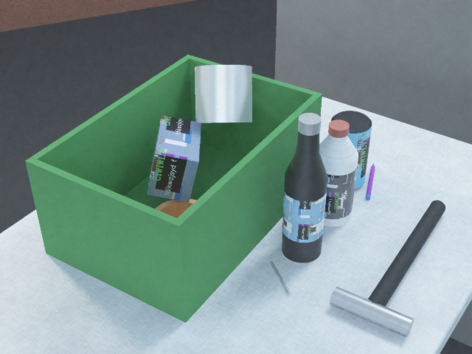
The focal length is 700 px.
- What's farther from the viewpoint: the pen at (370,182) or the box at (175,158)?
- The pen
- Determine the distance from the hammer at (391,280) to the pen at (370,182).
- 252 mm
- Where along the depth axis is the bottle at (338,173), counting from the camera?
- 1045 mm
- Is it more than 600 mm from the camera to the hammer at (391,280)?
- Yes
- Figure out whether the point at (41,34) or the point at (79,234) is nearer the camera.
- The point at (79,234)
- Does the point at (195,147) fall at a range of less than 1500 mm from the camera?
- Yes
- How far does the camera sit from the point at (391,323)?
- 917 mm
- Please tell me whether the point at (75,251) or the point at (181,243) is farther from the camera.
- The point at (75,251)
